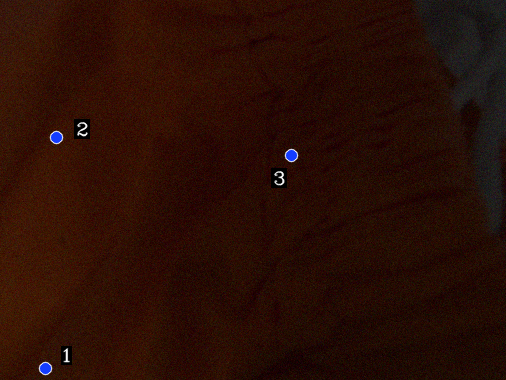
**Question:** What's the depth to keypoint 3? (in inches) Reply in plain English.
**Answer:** From the lens, keypoint 3 is about 4.8 in away.

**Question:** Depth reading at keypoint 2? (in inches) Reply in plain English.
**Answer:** Keypoint 2 lies at roughly 5.5 in from the camera.

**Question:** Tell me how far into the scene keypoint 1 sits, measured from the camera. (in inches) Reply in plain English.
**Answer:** Keypoint 1 is at a depth of 5.4 in.

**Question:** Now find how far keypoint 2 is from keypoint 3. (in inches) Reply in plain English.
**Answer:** Taking depth into account, keypoint 3 and keypoint 2 are 3.2 in apart.

